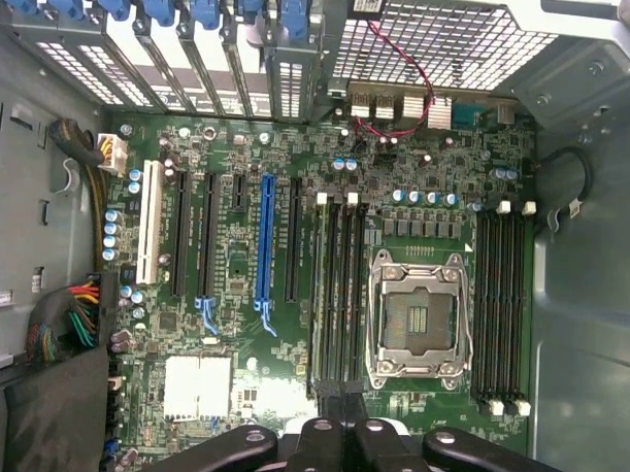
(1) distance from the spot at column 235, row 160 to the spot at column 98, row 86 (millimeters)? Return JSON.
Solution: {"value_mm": 99}
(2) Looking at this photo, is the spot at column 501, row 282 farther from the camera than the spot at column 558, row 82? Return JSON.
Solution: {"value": true}
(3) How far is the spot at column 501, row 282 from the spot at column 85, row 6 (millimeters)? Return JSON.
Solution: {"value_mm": 313}
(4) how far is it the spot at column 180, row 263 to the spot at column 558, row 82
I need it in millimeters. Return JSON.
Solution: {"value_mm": 270}
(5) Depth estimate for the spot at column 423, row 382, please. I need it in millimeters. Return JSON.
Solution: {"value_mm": 305}
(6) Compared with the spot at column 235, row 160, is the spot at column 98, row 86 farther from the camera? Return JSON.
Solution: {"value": false}
